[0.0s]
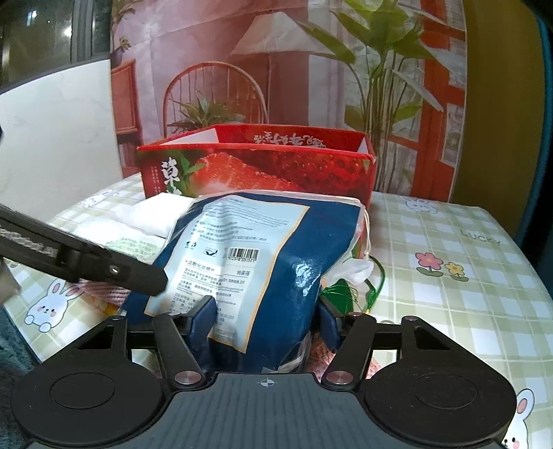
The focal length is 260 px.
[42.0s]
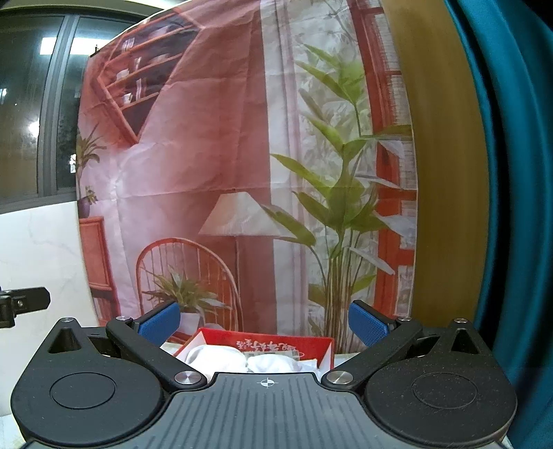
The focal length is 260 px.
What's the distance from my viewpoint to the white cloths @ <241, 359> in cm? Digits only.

46.5

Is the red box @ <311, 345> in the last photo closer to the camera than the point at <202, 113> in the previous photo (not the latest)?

yes

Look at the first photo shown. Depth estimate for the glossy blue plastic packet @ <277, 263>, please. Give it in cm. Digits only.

13.1

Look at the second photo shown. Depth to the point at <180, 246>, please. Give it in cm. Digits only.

79.4

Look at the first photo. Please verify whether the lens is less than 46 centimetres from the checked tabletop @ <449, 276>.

yes

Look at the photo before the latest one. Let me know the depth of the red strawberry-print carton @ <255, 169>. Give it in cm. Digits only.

27.8

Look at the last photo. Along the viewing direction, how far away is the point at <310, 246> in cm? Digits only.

69.0

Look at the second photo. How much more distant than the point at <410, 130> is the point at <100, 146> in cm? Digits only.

26.0

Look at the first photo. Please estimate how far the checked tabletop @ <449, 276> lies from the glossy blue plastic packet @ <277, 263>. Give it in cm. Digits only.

26.7

